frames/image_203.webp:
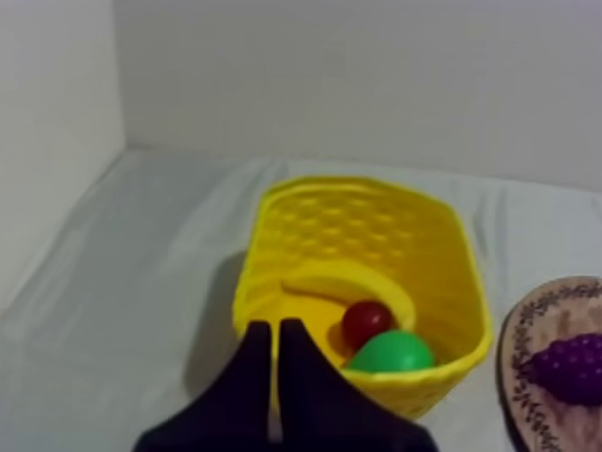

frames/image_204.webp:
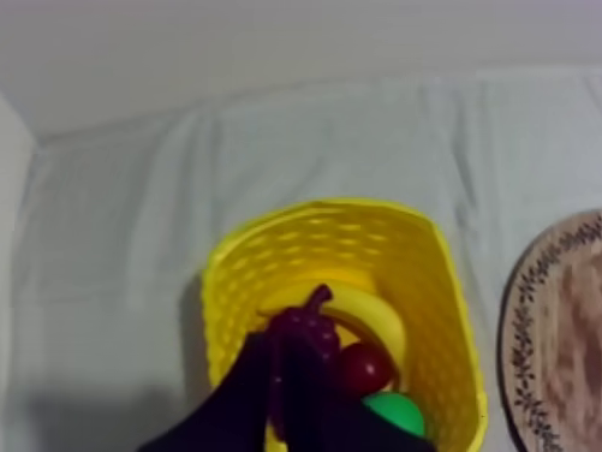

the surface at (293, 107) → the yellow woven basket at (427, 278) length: 283 mm
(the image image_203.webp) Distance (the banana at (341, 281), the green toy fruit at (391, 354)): 136 mm
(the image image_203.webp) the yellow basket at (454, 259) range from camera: 392 mm
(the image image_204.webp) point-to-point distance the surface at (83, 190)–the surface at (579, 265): 582 mm
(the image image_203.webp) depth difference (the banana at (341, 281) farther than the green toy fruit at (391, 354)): 127 mm
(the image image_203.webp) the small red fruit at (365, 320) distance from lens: 389 mm
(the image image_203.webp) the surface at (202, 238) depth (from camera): 551 mm
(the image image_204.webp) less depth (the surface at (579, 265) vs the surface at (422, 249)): the surface at (422, 249)
